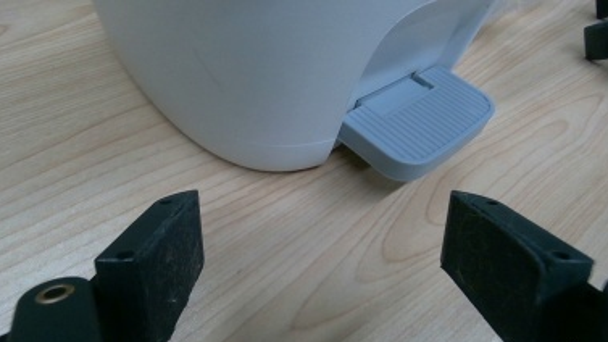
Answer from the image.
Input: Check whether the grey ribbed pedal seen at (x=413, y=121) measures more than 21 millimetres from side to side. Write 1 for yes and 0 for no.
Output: 1
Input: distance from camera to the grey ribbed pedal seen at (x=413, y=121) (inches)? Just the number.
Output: 5.7
